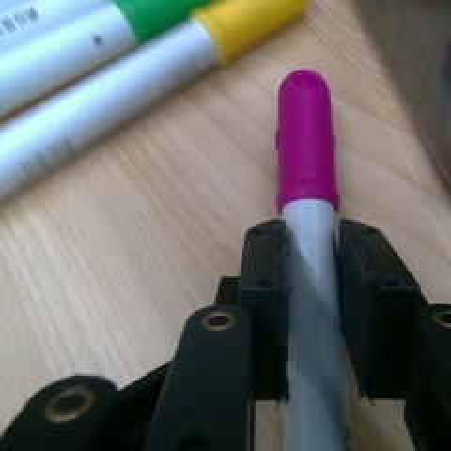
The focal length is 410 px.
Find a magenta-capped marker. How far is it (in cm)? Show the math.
Location: (303, 136)
Endpoints: (276, 141), (333, 139)
Size in the image = √((333 - 276)² + (141 - 139)²) = 57 px
Actual size ≈ 1.4 cm
Depth = focal length × actual size / size in the image = 410 × 1.4 / 57 = 10.1 cm
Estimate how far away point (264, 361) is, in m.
0.072
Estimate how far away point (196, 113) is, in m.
0.133
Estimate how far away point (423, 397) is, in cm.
6.5
